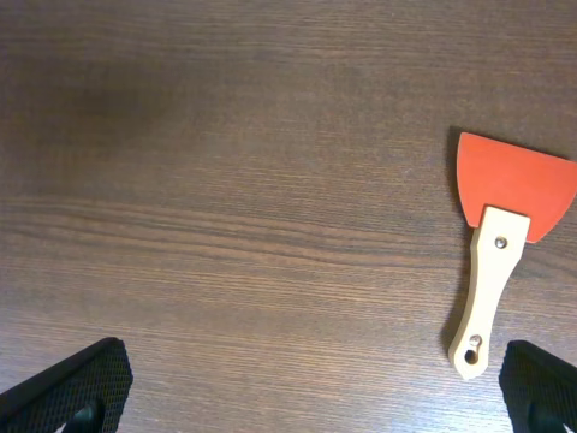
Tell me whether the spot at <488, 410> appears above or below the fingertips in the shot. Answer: below
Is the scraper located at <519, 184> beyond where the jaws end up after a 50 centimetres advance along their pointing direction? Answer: no
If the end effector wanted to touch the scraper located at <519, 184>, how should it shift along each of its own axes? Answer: right 0.161 metres; down 0.033 metres; forward 0.214 metres
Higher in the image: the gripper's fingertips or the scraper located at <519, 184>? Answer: the scraper located at <519, 184>
